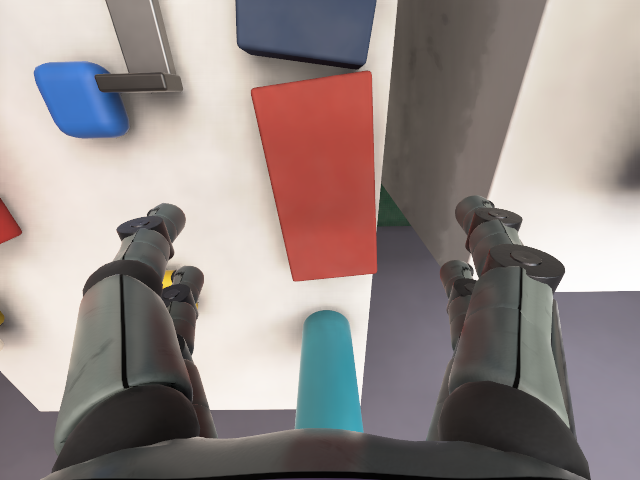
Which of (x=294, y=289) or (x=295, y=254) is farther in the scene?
(x=294, y=289)

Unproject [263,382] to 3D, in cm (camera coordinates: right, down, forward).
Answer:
(-8.0, 20.1, 36.3)

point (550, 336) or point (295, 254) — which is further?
point (295, 254)

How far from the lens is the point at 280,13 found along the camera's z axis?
0.483 ft

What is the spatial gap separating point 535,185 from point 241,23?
0.724ft

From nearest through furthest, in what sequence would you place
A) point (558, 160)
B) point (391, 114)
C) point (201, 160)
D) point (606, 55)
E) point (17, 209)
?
1. point (606, 55)
2. point (558, 160)
3. point (201, 160)
4. point (17, 209)
5. point (391, 114)

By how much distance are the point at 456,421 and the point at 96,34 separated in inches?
10.94

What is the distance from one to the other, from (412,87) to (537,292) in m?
0.359

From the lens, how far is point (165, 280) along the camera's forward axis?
0.250 meters

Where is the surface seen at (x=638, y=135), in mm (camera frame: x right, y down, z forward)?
(208, -68, 168)

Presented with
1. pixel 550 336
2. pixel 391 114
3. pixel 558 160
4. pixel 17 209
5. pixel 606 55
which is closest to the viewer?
pixel 550 336

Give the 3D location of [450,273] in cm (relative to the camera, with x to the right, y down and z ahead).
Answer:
(6.7, 1.7, 13.3)

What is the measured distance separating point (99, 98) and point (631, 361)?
0.931 metres

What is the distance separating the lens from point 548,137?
169mm

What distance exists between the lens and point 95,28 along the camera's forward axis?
0.174 meters

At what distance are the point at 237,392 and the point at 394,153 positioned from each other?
1.461 feet

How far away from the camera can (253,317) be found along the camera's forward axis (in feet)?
0.994

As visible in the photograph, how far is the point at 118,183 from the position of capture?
226mm

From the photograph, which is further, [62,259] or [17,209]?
[62,259]

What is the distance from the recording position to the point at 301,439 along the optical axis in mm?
34

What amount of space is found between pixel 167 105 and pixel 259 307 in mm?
211

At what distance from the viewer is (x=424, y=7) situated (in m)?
0.298

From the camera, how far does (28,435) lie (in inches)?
17.18
